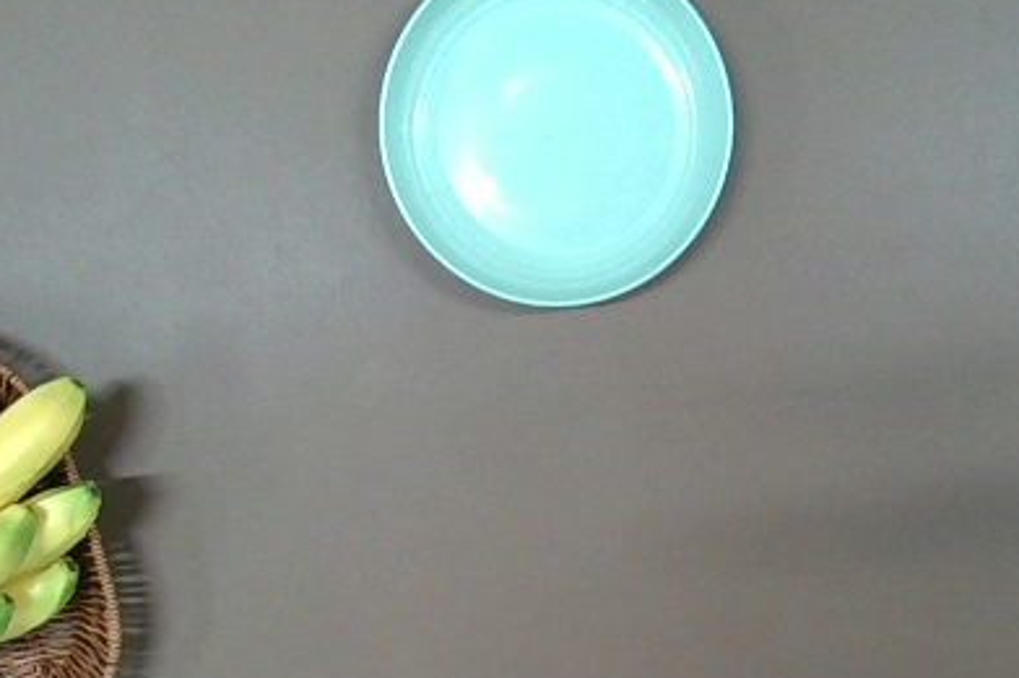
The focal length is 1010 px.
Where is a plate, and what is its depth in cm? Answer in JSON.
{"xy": [554, 97], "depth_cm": 57.9}
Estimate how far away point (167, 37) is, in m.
0.575
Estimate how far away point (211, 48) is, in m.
0.576
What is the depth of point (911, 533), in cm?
63.1
